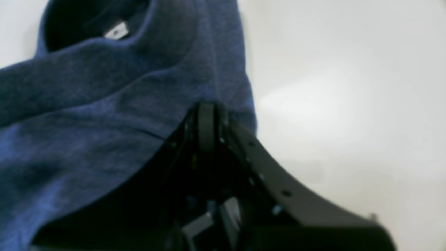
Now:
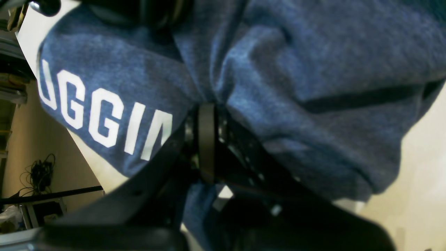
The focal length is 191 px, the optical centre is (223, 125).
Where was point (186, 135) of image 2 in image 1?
on the gripper
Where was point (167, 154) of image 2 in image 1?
on the gripper
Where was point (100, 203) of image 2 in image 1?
on the gripper
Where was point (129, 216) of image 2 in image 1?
on the gripper
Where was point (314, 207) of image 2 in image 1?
on the gripper
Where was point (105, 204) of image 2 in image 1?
on the gripper
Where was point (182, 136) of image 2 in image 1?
on the gripper
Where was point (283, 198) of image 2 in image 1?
on the gripper
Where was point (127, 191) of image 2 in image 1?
on the gripper
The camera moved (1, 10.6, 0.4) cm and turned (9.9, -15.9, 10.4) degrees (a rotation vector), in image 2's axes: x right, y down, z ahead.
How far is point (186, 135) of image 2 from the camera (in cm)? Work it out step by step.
Same point in image 1: it moves with the camera, so can't triangulate
Depth ≈ 8.6 cm
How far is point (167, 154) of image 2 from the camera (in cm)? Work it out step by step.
Same point in image 1: it moves with the camera, so can't triangulate
Depth ≈ 7.5 cm
